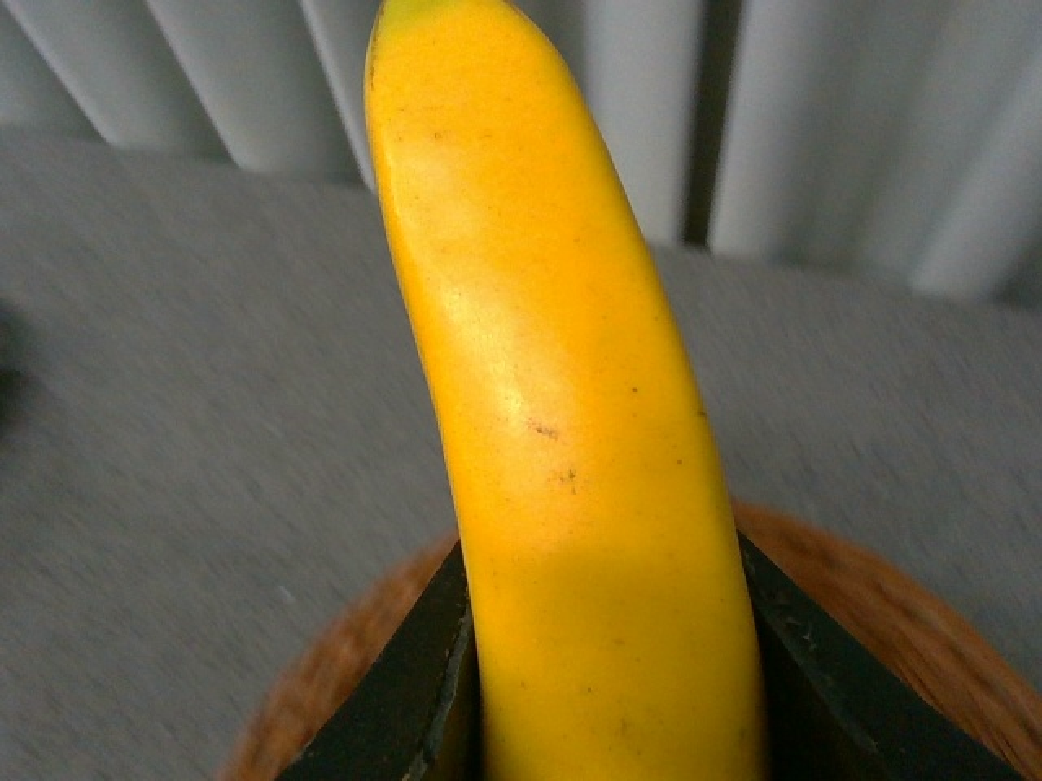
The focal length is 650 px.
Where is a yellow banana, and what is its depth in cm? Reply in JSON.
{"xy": [536, 409], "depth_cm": 7.3}
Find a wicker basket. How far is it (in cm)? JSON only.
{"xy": [878, 617], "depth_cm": 21.2}
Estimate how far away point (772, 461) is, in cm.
31.7
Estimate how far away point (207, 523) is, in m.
0.348
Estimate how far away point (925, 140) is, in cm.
30.7
